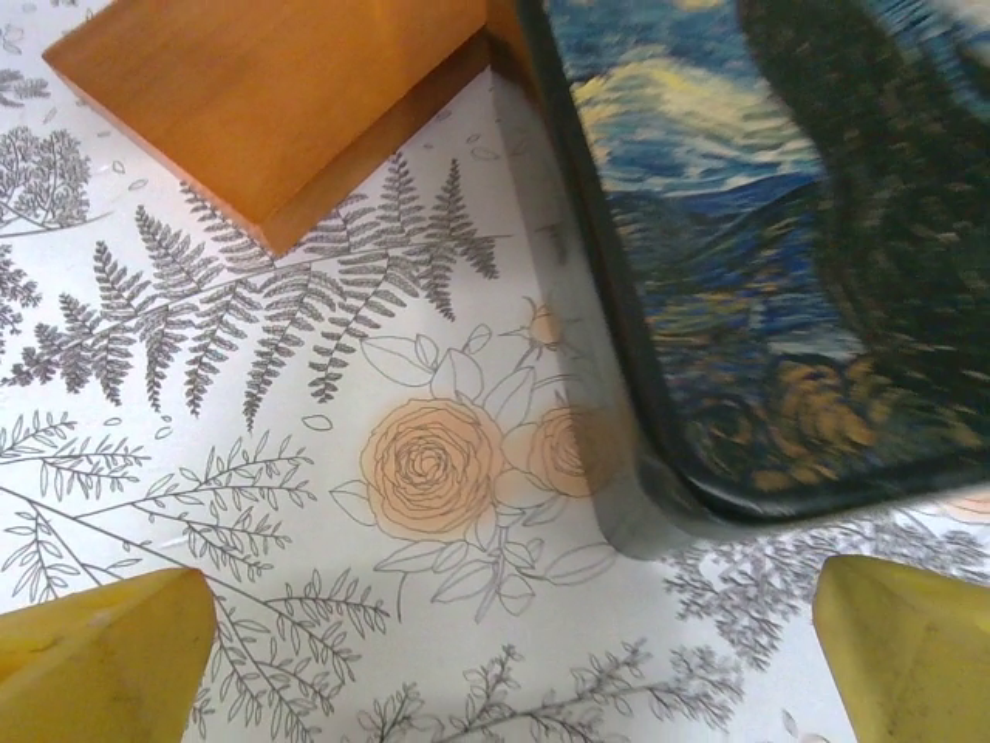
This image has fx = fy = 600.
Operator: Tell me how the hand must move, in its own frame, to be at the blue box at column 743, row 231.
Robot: Right 3.5 cm, up 5.1 cm and forward 2.3 cm
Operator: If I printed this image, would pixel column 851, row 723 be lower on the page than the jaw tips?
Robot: Yes
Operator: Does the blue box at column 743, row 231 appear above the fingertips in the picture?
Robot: Yes
